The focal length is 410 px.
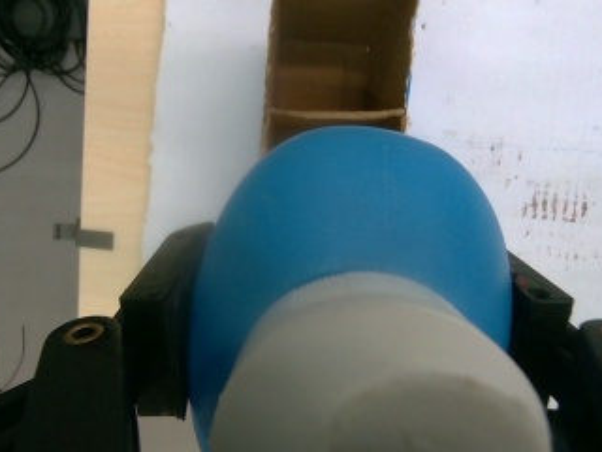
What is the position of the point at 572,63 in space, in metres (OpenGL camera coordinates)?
(0.291, 0.174, -0.447)

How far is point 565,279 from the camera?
0.475 meters

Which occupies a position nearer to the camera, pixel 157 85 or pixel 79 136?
pixel 157 85

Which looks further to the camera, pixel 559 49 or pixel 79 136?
pixel 79 136

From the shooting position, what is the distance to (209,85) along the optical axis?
444 mm

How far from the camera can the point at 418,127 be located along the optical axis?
450 mm

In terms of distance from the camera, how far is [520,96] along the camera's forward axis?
0.449 m

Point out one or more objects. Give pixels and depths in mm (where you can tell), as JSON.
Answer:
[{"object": "box", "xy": [337, 64], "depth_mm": 435}, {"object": "bottle", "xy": [356, 215]}]

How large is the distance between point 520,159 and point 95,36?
1.615 feet

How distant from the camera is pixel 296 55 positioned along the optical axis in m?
0.432

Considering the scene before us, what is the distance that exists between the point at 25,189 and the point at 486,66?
117.9cm

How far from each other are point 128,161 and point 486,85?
1.331 ft

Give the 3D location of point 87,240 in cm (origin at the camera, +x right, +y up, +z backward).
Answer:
(-25.5, -1.7, -47.5)

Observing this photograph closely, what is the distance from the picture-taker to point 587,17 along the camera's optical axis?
0.442 metres

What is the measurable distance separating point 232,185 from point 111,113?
0.161 meters

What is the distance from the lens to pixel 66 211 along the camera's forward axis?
112.0 cm

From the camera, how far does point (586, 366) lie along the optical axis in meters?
0.064

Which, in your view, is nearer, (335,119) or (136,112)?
(335,119)
